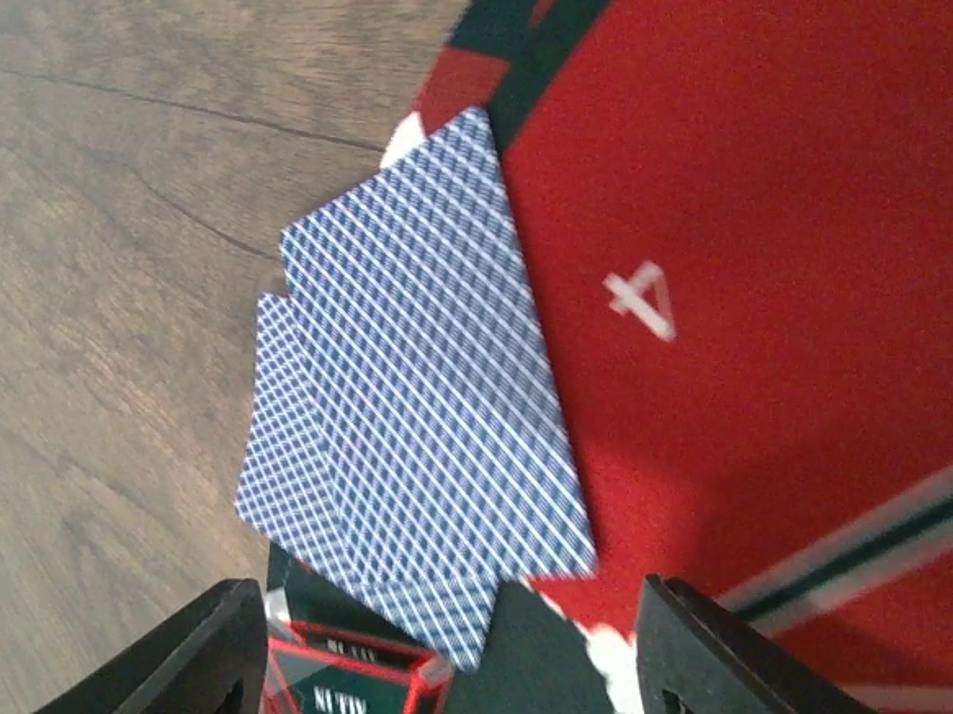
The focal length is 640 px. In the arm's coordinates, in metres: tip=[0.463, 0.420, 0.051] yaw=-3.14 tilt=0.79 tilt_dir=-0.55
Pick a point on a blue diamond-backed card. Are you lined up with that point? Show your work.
Blue diamond-backed card: pixel (440, 419)
Where the gripper would land if lowered straight down: (544, 571)
Error right in the image ≈ -0.024 m
Error up in the image ≈ 0.026 m
Image right, in the arm's axes = (cos(yaw), sin(yaw)) = (cos(-3.14), sin(-3.14)) = (-1.000, -0.002)
Image up, in the arm's axes = (-sin(yaw), cos(yaw)) = (0.002, -1.000)
Move = error right × image right + error up × image up = -0.024 × (-1.000, -0.002) + 0.026 × (0.002, -1.000) = (0.024, -0.026) m
New position = tip + move = (0.463, 0.420) + (0.024, -0.026) = (0.487, 0.394) m
Length of the move = √(0.024² + (-0.026)²) = 0.035 m
Lined up (within 0.02 m)? 0.035 ≥ 0.02, so no
